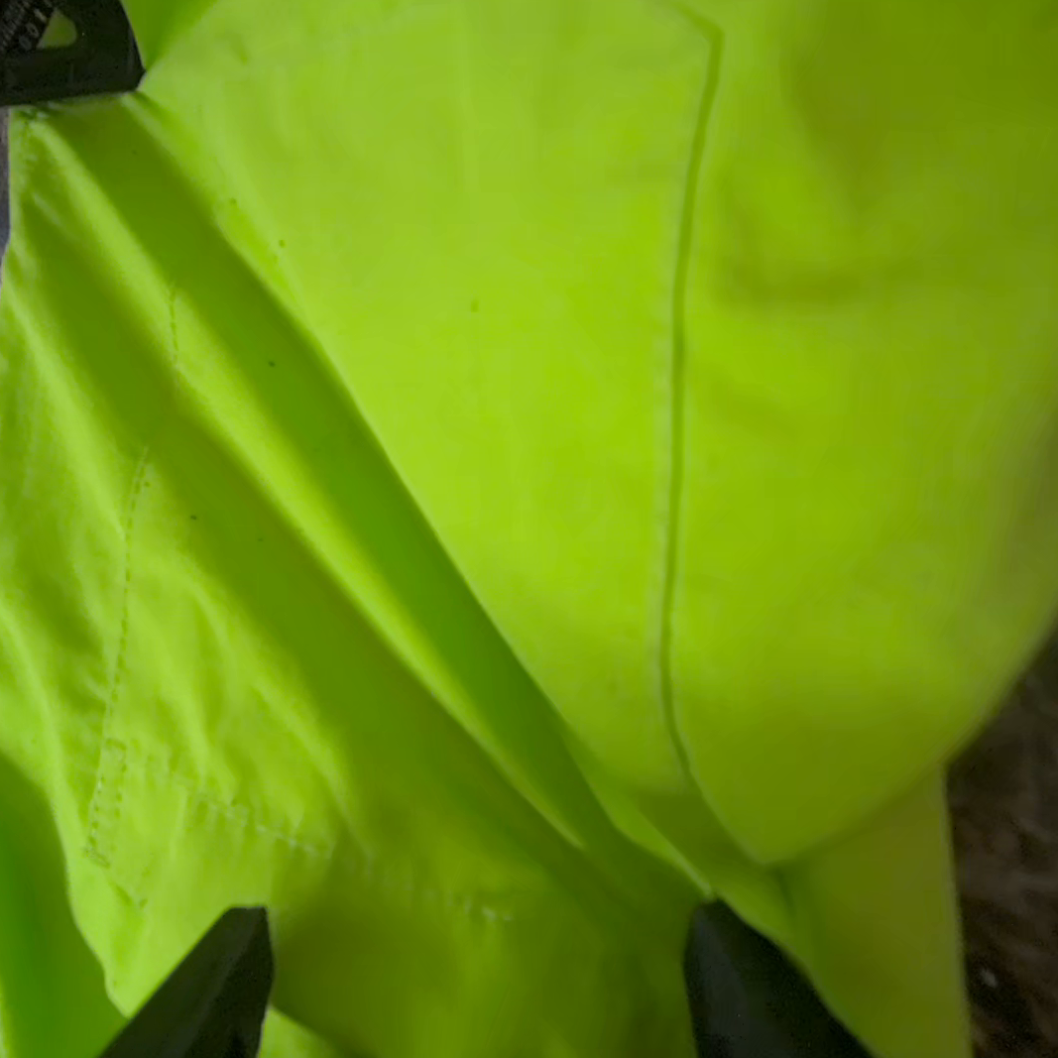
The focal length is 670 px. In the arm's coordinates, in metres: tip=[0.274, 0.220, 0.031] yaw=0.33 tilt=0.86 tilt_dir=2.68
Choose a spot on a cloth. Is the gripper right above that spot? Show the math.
Cloth: at (568, 327)
Spot straight below the gripper: (477, 947)
Error right in the image: about 0.012 m
Error up in the image: about 0.084 m
Image right, in the arm's axes = (cos(yaw), sin(yaw)) = (cos(0.33), sin(0.33)) = (0.946, 0.324)
Image up, in the arm's axes = (-sin(yaw), cos(yaw)) = (-0.324, 0.946)
Move = error right * image right + error up * image up = 0.012 * (0.946, 0.324) + 0.084 * (-0.324, 0.946) = (-0.016, 0.083) m
New position = tip + move = (0.274, 0.220) + (-0.016, 0.083) = (0.258, 0.303) m
Length of the move = sqrt((-0.016)^2 + 0.083^2) = 0.085 m
Lined up (within 0.02 m)? 0.085 >= 0.02, so no
